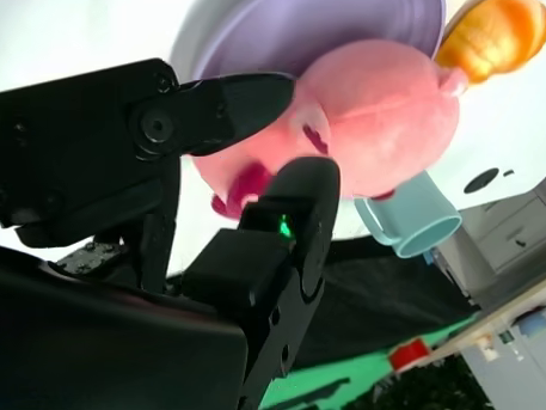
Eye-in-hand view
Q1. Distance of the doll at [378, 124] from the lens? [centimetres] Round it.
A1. 28 centimetres

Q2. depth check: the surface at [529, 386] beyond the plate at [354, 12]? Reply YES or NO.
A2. YES

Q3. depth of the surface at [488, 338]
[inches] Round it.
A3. 92 inches

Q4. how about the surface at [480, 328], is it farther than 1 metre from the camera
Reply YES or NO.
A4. YES

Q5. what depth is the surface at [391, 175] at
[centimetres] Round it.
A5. 31 centimetres

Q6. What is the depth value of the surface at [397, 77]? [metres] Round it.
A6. 0.28 metres

